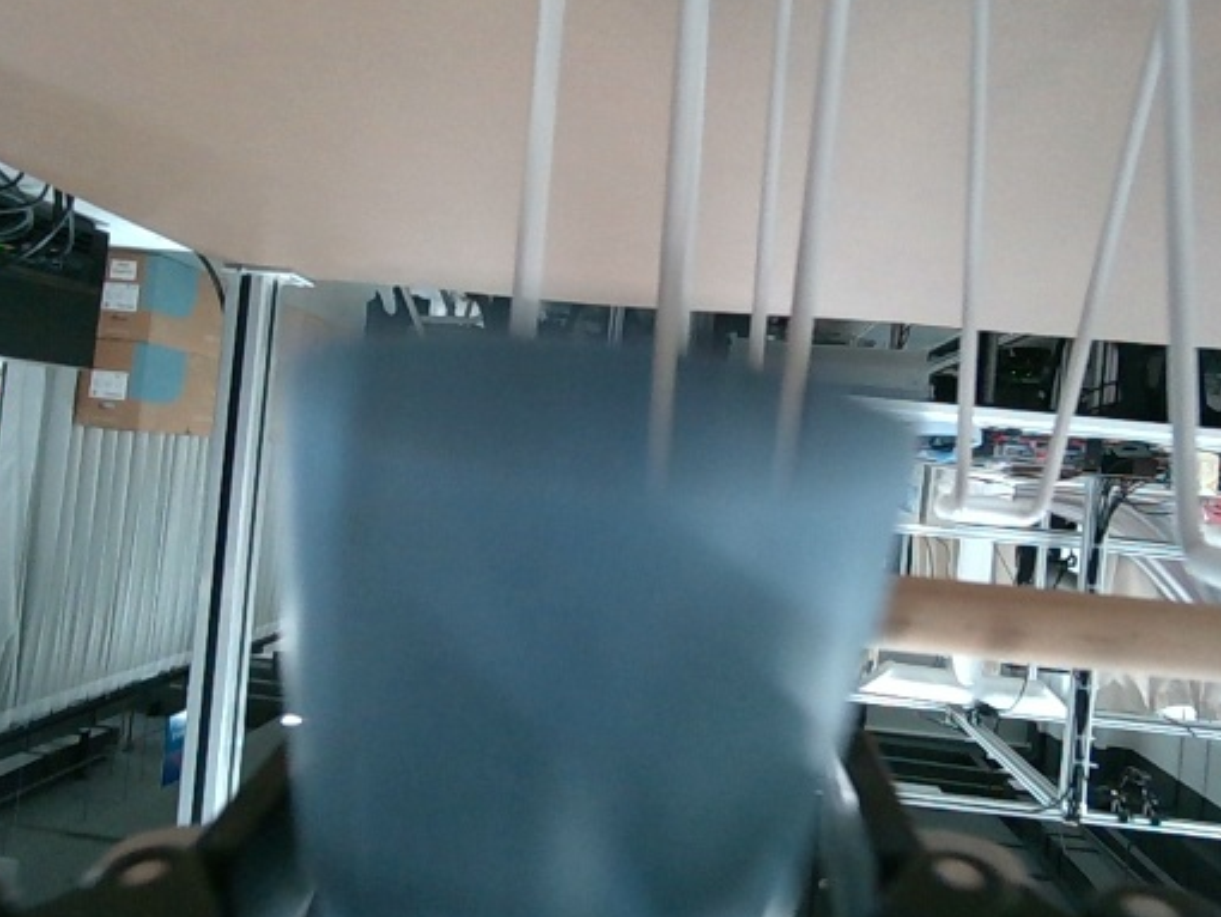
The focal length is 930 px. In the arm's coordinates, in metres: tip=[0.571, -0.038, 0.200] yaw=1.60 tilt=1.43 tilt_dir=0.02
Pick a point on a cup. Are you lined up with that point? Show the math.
Cup: pixel (585, 673)
Going straight down, the gripper lands: above the image
Error right in the image ≈ 0.001 m
Error up in the image ≈ 0.068 m, ignoring height (the point only appears below the landing spot because of the viewpoint)
Image right, in the arm's axes = (cos(yaw), sin(yaw)) = (cos(1.60), sin(1.60)) = (-0.029, 1.000)
Image up, in the arm's axes = (-sin(yaw), cos(yaw)) = (-1.000, -0.029)
Move = error right × image right + error up × image up = 0.001 × (-0.029, 1.000) + 0.068 × (-1.000, -0.029) = (-0.068, -0.001) m
Target = tip + move = (0.571, -0.038) + (-0.068, -0.001) = (0.503, -0.039) m
Length of the move = √((-0.068)² + (-0.001)²) = 0.068 m
Lined up (within 0.02 m)? 0.068 ≥ 0.02, so no
